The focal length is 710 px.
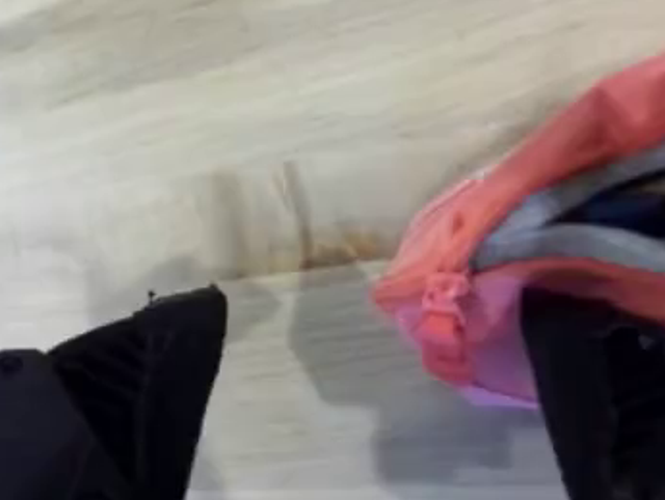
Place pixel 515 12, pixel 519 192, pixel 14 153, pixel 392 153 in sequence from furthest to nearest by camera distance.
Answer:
pixel 14 153 > pixel 392 153 > pixel 515 12 > pixel 519 192

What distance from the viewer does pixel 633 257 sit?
20.9cm

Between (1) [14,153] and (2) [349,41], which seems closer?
(2) [349,41]

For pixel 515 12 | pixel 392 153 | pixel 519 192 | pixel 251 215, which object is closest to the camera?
pixel 519 192

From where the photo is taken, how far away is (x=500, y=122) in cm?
26.2

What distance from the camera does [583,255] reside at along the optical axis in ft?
0.68

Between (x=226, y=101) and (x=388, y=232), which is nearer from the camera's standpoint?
(x=388, y=232)

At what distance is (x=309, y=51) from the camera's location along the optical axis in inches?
11.45

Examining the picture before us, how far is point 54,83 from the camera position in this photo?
1.121 feet

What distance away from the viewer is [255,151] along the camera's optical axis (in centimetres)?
30.2

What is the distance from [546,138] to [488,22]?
7.9 centimetres

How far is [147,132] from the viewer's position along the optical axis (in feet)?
1.06

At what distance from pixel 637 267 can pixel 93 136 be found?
0.25 m

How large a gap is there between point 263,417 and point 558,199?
0.533ft

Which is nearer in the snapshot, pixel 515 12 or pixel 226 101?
pixel 515 12

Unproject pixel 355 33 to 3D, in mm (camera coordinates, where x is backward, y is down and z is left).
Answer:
(-283, -87, -9)

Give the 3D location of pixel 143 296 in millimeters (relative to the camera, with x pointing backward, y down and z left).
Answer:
(-327, 21, 86)

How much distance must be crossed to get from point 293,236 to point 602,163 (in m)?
0.14

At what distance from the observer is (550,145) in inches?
7.98

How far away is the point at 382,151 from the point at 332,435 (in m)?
0.12

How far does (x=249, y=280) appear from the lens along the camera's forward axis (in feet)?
1.00

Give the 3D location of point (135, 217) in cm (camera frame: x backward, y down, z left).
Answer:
(-32.7, -1.5, 8.9)

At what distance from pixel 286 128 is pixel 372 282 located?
0.244 ft
